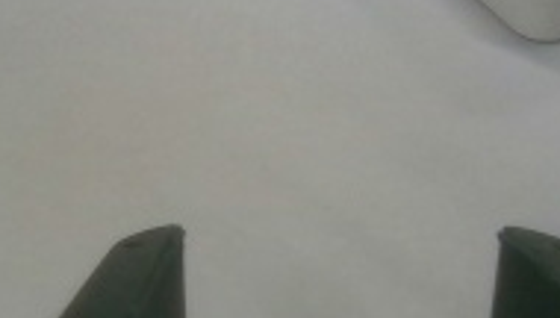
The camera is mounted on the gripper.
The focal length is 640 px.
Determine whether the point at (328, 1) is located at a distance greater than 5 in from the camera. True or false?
True.
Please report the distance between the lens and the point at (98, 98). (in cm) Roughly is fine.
22 cm.
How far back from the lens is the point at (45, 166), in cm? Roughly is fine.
20 cm.
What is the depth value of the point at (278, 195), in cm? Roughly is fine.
18 cm.
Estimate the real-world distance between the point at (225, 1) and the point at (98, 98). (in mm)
61 mm.
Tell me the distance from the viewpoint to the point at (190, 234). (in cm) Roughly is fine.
17 cm.
